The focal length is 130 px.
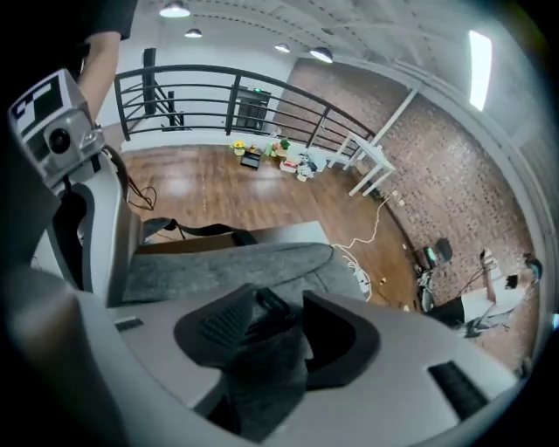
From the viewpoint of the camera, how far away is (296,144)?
2084 millimetres

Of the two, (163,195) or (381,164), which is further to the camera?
(381,164)

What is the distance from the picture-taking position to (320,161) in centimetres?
201.3

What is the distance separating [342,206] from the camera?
6.010 ft

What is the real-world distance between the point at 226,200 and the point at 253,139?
115.3 cm

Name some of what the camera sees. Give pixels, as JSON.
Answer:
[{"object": "grey bag", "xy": [229, 263]}]

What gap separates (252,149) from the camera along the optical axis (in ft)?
5.61

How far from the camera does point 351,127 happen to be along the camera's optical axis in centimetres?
269.0

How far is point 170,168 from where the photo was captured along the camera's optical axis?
114.5 cm

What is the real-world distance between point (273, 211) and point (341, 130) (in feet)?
10.05

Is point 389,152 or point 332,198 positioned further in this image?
point 389,152

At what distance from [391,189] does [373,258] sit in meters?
1.87

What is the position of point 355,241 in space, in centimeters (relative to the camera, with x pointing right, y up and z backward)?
(98.5, -25.0, -154.4)

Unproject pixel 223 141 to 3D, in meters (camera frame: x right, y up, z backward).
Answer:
(-0.778, 1.135, -1.623)

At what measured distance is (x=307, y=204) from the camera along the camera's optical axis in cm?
156.4

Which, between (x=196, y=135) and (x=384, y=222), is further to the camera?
(x=384, y=222)

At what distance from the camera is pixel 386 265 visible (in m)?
1.54

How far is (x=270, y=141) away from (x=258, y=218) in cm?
131.4
